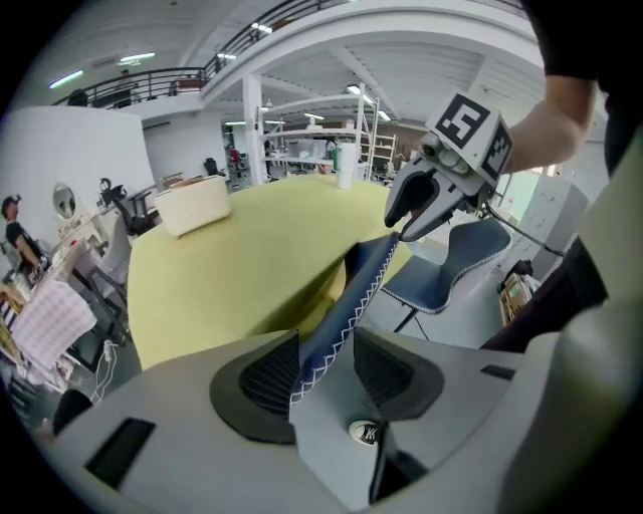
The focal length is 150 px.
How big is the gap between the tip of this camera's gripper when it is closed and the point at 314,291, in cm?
17.8

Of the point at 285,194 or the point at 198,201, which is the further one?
the point at 285,194

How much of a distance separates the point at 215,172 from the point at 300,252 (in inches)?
254.49

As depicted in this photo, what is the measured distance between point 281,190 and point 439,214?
0.691 m

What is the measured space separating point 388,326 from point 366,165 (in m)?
2.121

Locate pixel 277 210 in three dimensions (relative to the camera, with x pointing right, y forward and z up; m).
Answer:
(-0.155, 0.496, 0.148)

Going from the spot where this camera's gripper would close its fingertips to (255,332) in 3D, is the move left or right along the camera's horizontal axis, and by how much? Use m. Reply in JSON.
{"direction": "left", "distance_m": 0.104}

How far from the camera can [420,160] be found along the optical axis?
0.174 m

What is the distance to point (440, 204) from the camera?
0.151m

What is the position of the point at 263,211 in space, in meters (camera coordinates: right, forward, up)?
(-0.202, 0.487, 0.144)

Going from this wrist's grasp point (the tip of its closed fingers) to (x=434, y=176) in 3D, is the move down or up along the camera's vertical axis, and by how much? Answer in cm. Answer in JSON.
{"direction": "up", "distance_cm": 15.3}

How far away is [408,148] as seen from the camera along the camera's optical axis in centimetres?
487.2

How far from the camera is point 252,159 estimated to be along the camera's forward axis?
2.541m

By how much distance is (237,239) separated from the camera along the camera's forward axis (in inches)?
13.81

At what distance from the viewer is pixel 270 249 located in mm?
325

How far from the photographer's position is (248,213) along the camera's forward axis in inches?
18.64

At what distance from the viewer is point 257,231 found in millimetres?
384

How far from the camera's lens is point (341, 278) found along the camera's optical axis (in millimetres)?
361

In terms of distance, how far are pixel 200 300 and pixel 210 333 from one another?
0.071m

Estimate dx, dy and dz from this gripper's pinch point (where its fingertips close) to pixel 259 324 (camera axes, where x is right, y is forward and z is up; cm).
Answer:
(-9.9, 8.7, -4.9)

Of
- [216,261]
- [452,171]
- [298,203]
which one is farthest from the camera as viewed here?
[298,203]

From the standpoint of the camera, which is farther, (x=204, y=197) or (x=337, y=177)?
(x=337, y=177)

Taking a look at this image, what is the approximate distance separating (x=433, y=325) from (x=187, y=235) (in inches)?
61.73

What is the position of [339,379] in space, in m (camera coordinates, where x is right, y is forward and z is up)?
(0.092, 0.726, -0.734)

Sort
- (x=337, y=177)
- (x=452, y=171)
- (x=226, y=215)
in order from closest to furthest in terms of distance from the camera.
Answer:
(x=452, y=171) < (x=226, y=215) < (x=337, y=177)

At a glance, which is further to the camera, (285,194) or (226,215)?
(285,194)

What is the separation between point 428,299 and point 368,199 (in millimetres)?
541
